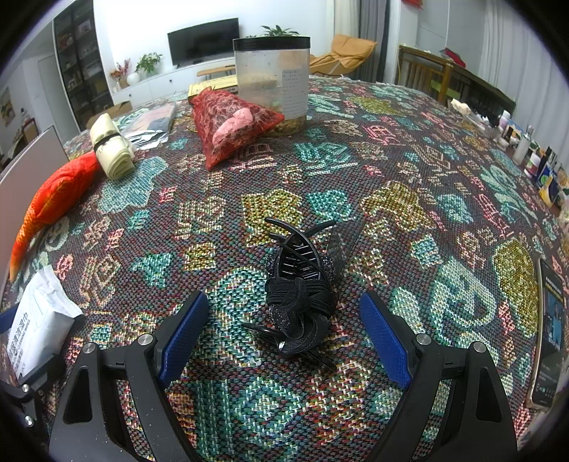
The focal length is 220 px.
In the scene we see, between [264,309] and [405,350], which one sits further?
[264,309]

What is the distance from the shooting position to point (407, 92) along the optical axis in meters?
0.418

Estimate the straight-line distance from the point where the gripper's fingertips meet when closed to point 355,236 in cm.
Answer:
6.0

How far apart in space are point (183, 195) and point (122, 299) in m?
0.099

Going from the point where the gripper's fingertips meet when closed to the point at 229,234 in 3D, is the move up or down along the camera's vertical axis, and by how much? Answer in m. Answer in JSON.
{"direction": "up", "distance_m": 0.037}

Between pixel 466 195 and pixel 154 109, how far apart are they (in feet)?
1.652

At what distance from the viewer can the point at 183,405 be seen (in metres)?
0.077

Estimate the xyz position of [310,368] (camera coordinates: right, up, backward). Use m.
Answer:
(0.014, -0.065, -0.091)

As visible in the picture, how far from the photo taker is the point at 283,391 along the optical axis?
3.34 inches

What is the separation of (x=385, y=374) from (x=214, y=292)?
0.103 m

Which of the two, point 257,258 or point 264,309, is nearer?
point 264,309

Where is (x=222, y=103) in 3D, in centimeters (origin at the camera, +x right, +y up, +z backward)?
(-5.9, 13.0, -18.4)

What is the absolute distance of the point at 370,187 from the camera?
16.4 cm

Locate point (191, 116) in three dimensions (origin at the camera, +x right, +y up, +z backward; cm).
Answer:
(-14.4, 18.9, -29.2)

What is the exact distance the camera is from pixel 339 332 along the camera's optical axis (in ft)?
0.336

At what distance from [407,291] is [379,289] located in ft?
0.061

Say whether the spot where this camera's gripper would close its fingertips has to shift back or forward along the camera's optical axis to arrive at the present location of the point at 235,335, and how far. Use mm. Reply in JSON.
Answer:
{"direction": "back", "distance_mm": 26}

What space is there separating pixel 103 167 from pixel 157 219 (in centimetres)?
12.1

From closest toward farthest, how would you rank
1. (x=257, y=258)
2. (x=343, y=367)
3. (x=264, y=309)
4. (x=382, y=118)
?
(x=343, y=367)
(x=264, y=309)
(x=257, y=258)
(x=382, y=118)

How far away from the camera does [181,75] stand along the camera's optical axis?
189.1cm

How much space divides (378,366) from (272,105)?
0.771 ft

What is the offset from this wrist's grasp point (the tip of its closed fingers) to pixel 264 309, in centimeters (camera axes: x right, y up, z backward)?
(-1.0, -0.3, 1.7)

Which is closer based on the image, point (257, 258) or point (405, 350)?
point (405, 350)

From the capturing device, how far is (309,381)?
0.287 feet

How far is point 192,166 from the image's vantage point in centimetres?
19.9

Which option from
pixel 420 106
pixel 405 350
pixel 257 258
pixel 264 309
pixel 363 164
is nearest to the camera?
pixel 405 350

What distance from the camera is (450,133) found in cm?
26.8
